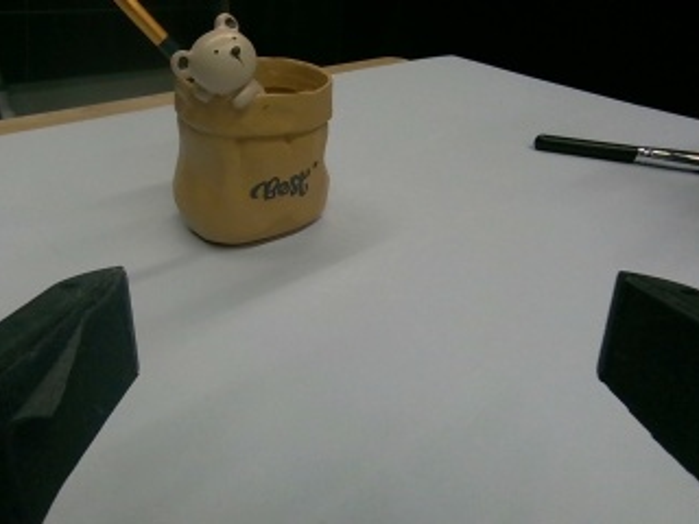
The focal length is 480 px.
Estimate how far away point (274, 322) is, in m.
0.204
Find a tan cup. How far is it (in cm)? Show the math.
Pixel: (250, 171)
Endpoints: (180, 149), (325, 152)
Span in the image = sqrt((325 - 180)^2 + (152 - 149)^2) = 145 px
True span ≈ 7.1 cm
Distance = focal length * true span / span in the image = 480 * 7.1 / 145 = 23.5 cm
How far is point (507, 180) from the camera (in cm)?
33.4
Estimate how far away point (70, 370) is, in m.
0.069
